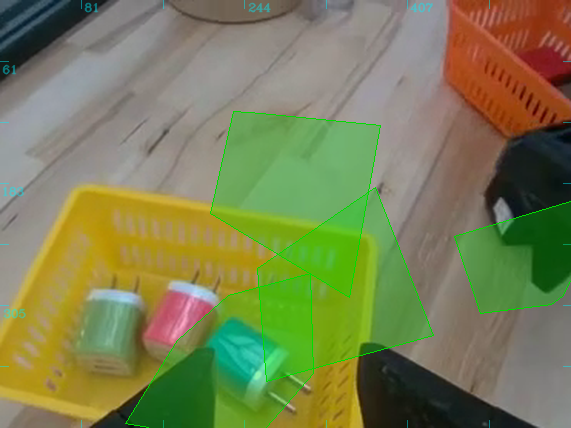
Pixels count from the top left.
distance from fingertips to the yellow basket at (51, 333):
160 mm
